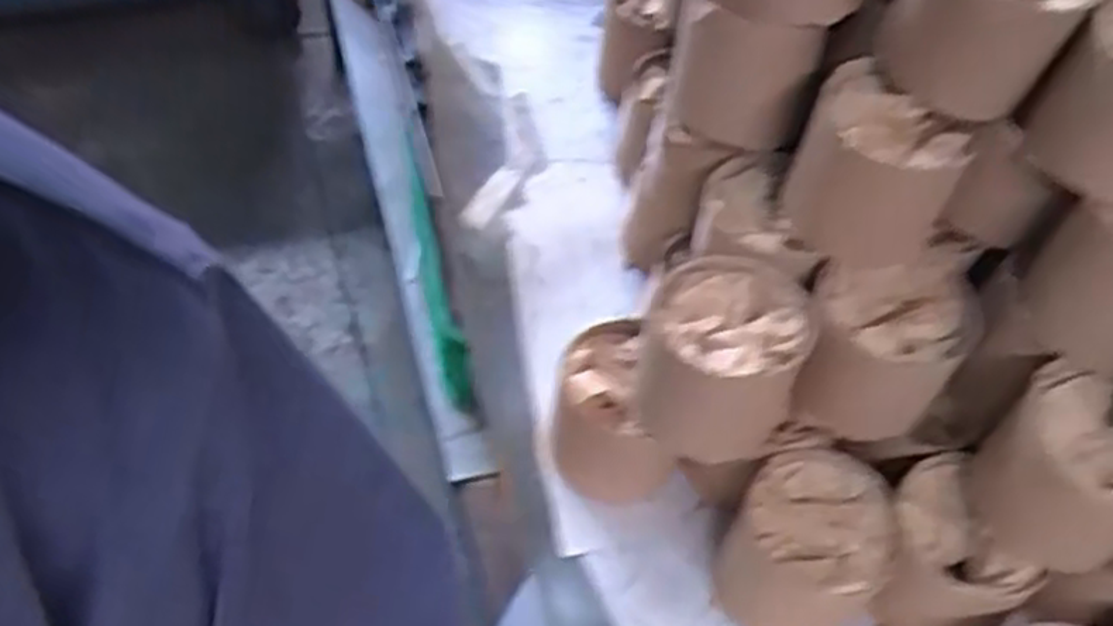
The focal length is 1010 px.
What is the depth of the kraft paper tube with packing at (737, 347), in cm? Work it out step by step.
Opposite edges: (725, 255), (725, 462)
Physical span ~ 12.5 cm
Apparent span = 462 - 255 = 207 px
Distance = focal length * physical span / apparent span = 1010 * 12.5 / 207 = 61.0 cm
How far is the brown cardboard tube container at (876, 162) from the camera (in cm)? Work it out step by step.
Opposite edges: (912, 97), (822, 254)
Physical span ~ 10.9 cm
Apparent span = sqrt((912 - 822)**2 + (254 - 97)**2) = 181 px
Distance = focal length * physical span / apparent span = 1010 * 10.9 / 181 = 60.8 cm
